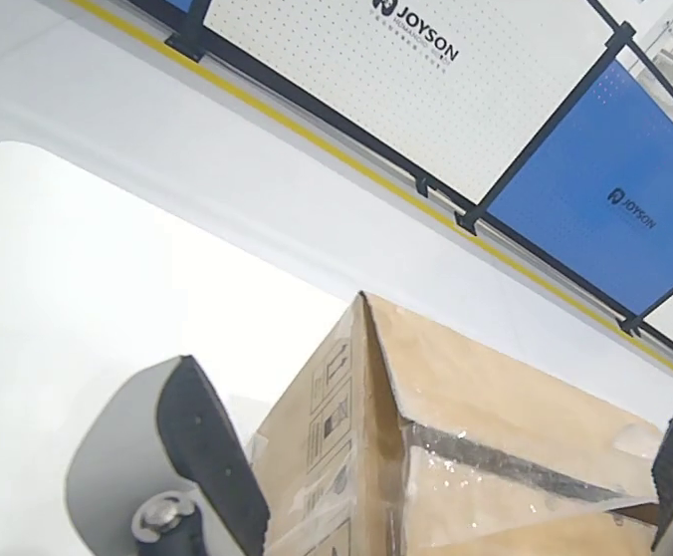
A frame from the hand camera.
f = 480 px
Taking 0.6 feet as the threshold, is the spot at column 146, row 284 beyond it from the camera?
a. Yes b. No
a. Yes
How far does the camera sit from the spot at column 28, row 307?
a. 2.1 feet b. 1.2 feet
b. 1.2 feet
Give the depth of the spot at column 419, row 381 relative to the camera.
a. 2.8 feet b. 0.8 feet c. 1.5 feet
b. 0.8 feet
